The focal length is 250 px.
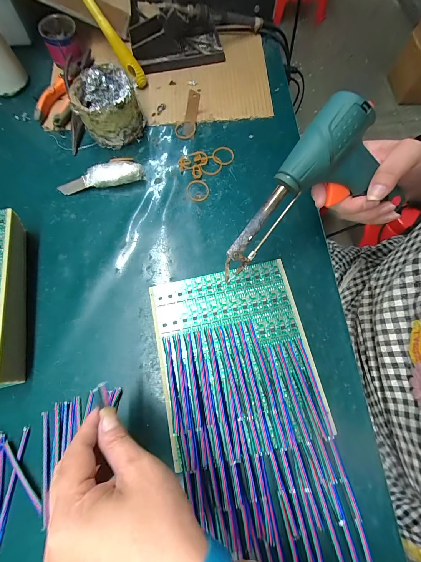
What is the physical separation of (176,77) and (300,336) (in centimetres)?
44.5

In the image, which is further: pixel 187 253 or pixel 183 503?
pixel 187 253

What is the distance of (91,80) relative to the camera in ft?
1.026

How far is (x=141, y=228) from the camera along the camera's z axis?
33.5 centimetres

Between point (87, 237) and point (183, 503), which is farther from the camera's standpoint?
point (87, 237)

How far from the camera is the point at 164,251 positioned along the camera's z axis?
12.73 inches

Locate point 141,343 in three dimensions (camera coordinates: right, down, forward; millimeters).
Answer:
(-79, 72, 287)

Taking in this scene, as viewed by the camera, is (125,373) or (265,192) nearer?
(125,373)

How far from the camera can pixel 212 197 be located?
1.135 ft

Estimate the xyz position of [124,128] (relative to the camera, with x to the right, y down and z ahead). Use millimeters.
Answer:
(-123, -216, 356)

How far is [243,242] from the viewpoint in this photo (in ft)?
0.815

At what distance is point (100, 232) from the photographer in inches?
13.09

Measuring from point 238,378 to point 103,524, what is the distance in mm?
164

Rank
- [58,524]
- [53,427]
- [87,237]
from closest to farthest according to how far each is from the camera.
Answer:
1. [58,524]
2. [53,427]
3. [87,237]

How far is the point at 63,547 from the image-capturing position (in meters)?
0.134

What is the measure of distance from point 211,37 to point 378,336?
1.769 feet

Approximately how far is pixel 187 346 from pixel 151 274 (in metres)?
0.100

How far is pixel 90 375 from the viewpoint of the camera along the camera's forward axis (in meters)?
0.278

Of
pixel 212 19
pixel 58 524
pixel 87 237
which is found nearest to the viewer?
pixel 58 524

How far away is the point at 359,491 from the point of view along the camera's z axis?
0.773 feet

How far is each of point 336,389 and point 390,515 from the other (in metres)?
0.113

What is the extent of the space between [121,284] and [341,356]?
26.8cm

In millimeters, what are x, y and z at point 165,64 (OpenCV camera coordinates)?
(-73, -352, 407)
